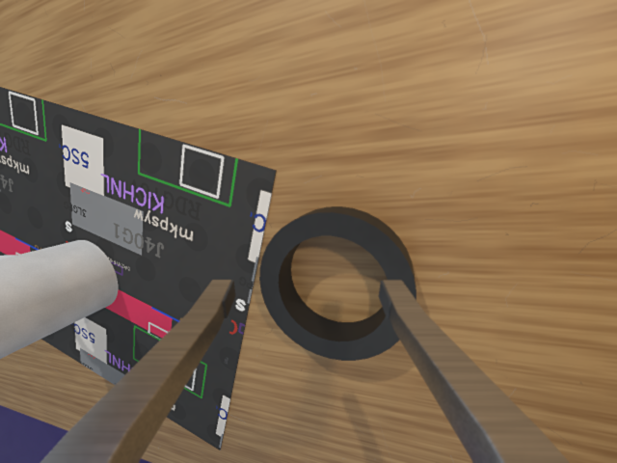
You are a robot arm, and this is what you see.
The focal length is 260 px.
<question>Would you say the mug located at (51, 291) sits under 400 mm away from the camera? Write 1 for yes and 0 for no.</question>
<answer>1</answer>
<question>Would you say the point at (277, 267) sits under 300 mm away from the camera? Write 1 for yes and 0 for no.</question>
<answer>1</answer>
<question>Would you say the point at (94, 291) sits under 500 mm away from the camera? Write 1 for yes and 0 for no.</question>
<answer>1</answer>
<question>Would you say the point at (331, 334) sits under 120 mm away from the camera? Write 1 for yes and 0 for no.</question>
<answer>0</answer>
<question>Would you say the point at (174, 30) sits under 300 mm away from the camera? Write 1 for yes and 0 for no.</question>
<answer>1</answer>
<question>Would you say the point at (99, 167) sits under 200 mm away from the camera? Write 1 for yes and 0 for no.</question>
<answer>0</answer>
